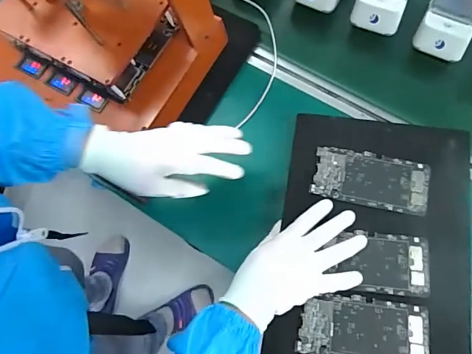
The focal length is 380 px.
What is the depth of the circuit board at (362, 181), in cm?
51.7
